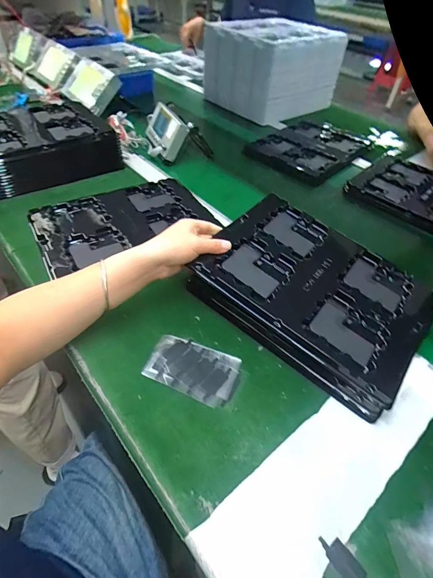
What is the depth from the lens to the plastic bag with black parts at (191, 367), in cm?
39.3
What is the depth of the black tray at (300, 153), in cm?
84.5
